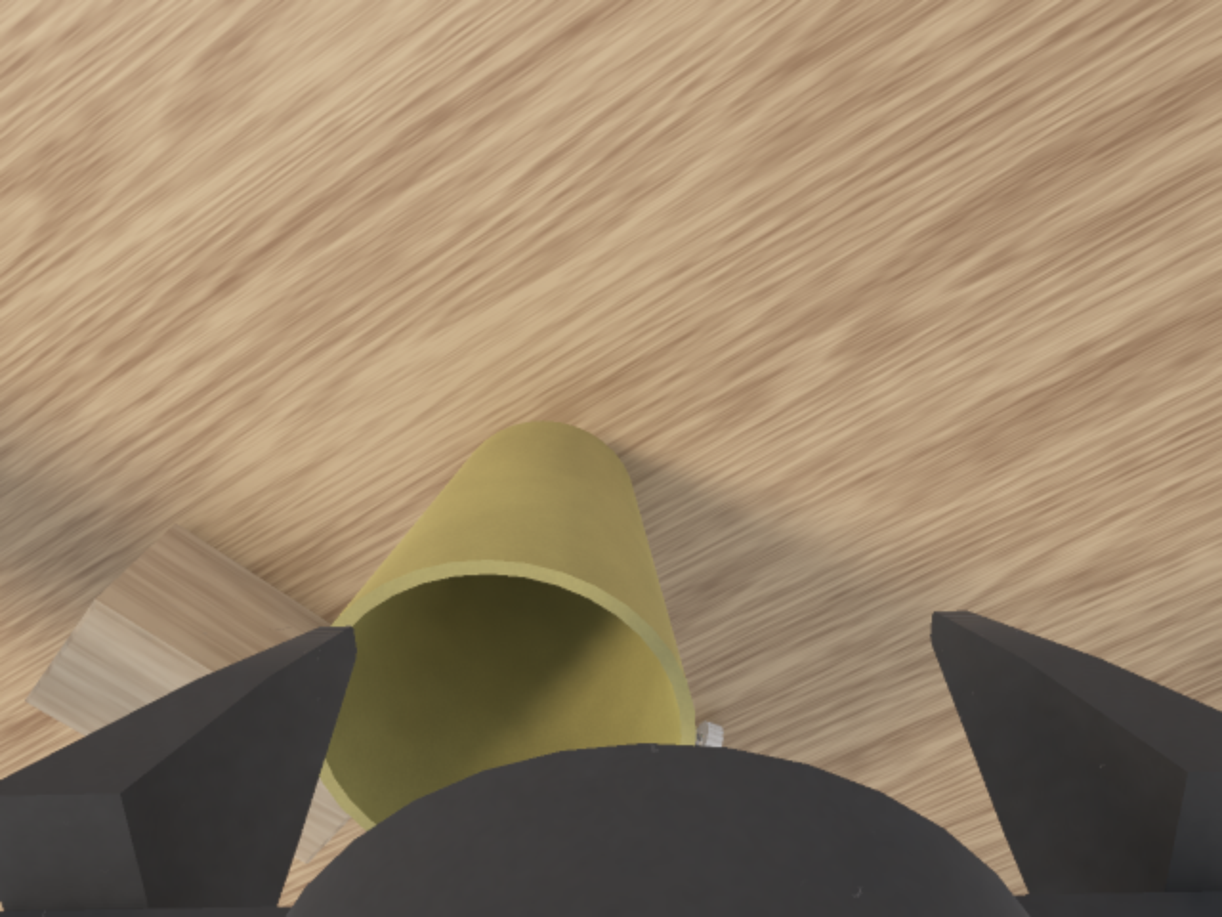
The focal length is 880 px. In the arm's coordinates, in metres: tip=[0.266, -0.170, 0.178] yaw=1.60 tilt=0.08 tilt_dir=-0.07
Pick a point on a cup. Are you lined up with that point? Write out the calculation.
Cup: at (508, 637)
Going straight down, the gripper lands at: (636, 354)
Offset right in the image ~ -0.039 m
Offset up in the image ~ -0.075 m
Image right, in the arm's axes = (cos(yaw), sin(yaw)) = (cos(1.60), sin(1.60)) = (-0.029, 1.000)
Image up, in the arm's axes = (-sin(yaw), cos(yaw)) = (-1.000, -0.029)
Move = offset right * image right + offset up * image up = -0.039 * (-0.029, 1.000) + (-0.075) * (-1.000, -0.029) = (0.076, -0.037) m
Target = tip + move = (0.266, -0.170) + (0.076, -0.037) = (0.342, -0.207) m
Distance to move = sqrt(0.076**2 + (-0.037)**2) = 0.085 m
Lined up (within 0.02 m)? 0.085 >= 0.02, so no
